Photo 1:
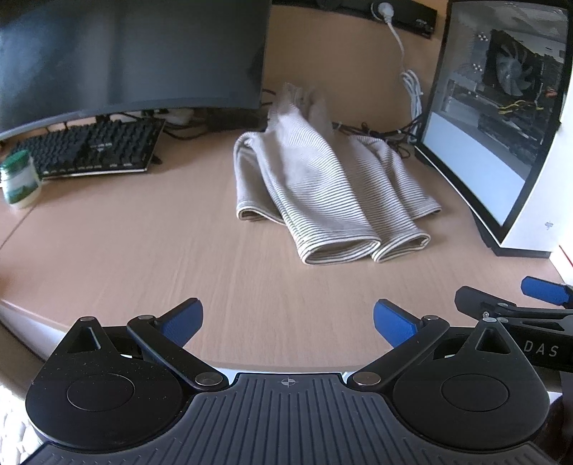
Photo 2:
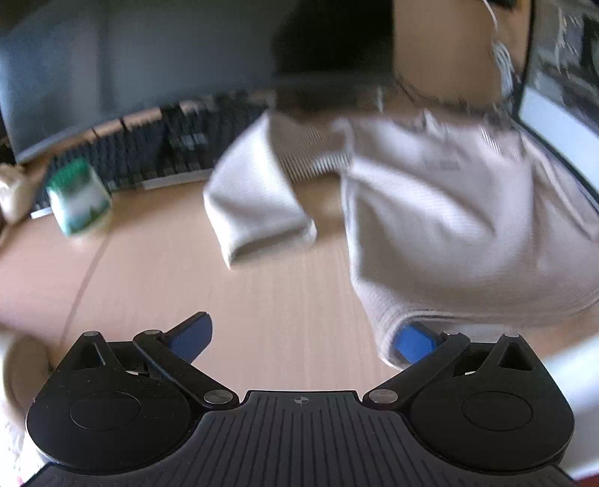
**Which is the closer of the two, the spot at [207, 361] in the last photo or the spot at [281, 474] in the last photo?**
Looking at the spot at [207, 361] in the last photo and the spot at [281, 474] in the last photo, what sits nearer the lens is the spot at [281, 474] in the last photo.

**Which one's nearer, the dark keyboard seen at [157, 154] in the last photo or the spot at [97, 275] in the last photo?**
Depth-wise, of the dark keyboard seen at [157, 154] in the last photo and the spot at [97, 275] in the last photo, the nearer is the spot at [97, 275] in the last photo.

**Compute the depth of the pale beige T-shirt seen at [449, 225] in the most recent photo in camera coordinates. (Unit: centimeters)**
The camera is separated from the pale beige T-shirt seen at [449, 225] in the most recent photo by 25.8 cm.

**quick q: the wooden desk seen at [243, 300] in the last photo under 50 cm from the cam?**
Yes.

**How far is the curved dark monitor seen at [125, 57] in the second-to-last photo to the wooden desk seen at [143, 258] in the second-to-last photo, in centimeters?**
As the crow flies, the curved dark monitor seen at [125, 57] in the second-to-last photo to the wooden desk seen at [143, 258] in the second-to-last photo is 34.3 cm.

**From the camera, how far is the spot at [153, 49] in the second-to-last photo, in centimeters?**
Looking through the camera, the spot at [153, 49] in the second-to-last photo is about 31.0 cm away.

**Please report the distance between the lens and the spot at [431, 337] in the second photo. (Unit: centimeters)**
The scene depth at the spot at [431, 337] in the second photo is 9.9 cm.

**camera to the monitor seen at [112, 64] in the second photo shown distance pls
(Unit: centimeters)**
From the lens, the monitor seen at [112, 64] in the second photo shown is about 26.5 cm away.

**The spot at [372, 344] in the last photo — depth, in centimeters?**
Looking through the camera, the spot at [372, 344] in the last photo is about 19.4 cm away.

